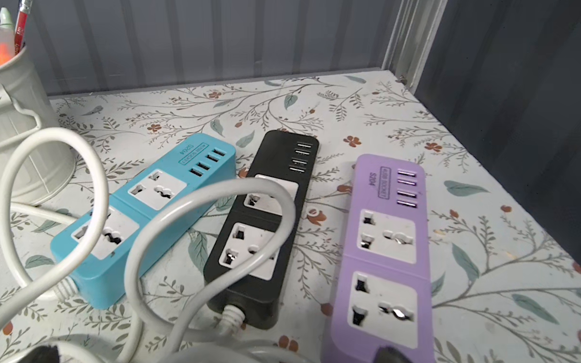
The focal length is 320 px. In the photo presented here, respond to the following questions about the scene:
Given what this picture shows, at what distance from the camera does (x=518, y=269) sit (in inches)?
10.17

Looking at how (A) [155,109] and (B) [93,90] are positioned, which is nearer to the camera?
(A) [155,109]

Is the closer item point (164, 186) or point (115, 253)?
point (115, 253)

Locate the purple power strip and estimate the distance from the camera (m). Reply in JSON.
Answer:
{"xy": [381, 258], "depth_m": 0.213}

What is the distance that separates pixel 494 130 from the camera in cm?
38.7

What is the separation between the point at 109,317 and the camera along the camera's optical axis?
7.49 inches

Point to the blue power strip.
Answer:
(142, 218)

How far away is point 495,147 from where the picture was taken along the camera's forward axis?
386 millimetres

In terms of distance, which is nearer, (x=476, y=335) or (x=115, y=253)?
(x=115, y=253)

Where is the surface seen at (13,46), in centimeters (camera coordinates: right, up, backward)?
(-19.8, 9.1, -19.2)

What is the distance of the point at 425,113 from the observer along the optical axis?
0.392 m

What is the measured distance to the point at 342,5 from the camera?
43.7cm

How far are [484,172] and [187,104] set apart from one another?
0.304 meters

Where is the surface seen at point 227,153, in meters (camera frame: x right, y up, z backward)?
(-0.056, 0.022, -0.269)

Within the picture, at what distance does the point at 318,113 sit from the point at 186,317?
0.269m

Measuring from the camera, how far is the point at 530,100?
350mm

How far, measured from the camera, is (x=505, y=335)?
0.732 feet

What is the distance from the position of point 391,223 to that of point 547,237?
0.417 feet

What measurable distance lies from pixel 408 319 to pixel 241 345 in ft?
0.302
